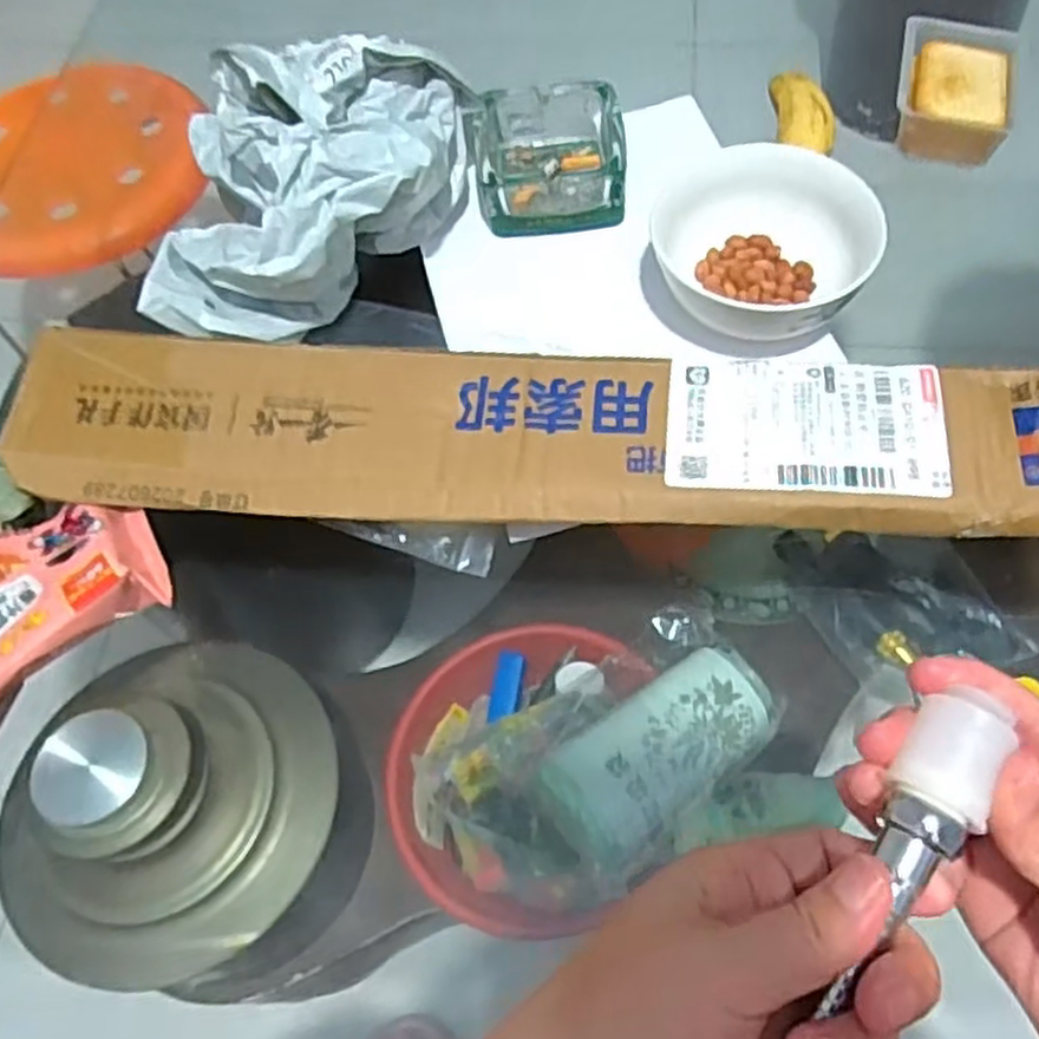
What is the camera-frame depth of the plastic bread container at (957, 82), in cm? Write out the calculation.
Edges: (957, 22), (957, 165)
True size across the line of sight ≈ 9.1 cm
Size in pixels = 165 − 22 = 143 px
Focal length ≈ 870 px
Depth = focal length × true size / size in pixels = 870 × 9.1 / 143 = 55.4 cm
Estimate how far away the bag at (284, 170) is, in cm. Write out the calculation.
Edges: (139, 311), (466, 84)
True size across the line of sight ≈ 21.9 cm
Size in pixels = √((466 − 139)² + (311 − 84)²) = 398 px
Depth = focal length × true size / size in pixels = 870 × 21.9 / 398 = 47.9 cm
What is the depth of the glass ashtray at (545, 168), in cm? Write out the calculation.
Edges: (468, 153), (626, 153)
True size across the line of sight ≈ 10.1 cm
Size in pixels = 626 − 468 = 158 px
Depth = focal length × true size / size in pixels = 870 × 10.1 / 158 = 55.6 cm
